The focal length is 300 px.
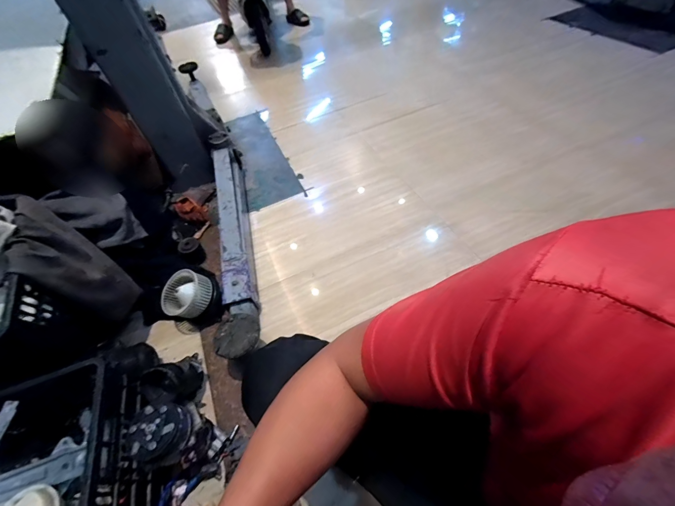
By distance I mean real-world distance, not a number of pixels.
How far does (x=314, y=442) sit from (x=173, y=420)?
51.4 cm

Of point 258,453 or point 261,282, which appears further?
point 261,282

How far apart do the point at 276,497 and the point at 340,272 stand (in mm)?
835

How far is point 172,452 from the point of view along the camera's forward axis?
652mm

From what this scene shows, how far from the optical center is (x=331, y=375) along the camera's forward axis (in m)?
0.316

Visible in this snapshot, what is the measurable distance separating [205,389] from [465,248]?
3.177 ft

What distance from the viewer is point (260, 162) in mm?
1560

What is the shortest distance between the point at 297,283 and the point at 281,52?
208.8cm

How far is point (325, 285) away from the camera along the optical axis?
1.073 metres

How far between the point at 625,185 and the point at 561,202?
0.805 feet

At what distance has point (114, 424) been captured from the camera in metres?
0.646

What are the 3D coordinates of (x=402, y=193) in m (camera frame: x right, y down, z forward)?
(0.277, -0.251, 1.289)

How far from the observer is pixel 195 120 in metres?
1.255

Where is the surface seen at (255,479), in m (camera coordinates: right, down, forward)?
(-0.076, 0.211, 0.284)

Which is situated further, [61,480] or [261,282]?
[261,282]

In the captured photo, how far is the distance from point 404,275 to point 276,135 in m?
1.089

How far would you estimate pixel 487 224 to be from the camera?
1193 millimetres

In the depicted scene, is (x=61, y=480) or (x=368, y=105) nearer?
(x=61, y=480)

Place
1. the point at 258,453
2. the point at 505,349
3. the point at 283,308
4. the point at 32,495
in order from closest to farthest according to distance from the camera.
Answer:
the point at 505,349 < the point at 258,453 < the point at 32,495 < the point at 283,308

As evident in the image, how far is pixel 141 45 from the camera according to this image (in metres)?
1.003

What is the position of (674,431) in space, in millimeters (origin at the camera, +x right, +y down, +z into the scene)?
(151, 80, 137)

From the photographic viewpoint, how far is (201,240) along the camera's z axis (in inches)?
48.87

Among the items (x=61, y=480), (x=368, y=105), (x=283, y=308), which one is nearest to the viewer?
(x=61, y=480)
